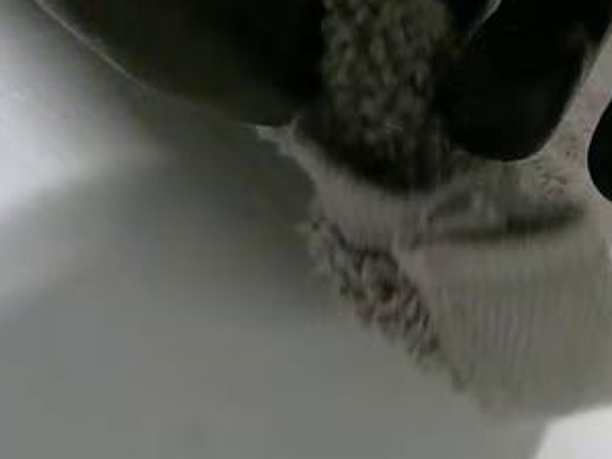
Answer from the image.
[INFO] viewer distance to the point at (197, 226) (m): 0.172
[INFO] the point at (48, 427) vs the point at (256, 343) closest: point at (48, 427)
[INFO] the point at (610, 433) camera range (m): 0.191
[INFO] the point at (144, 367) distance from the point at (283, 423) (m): 0.028
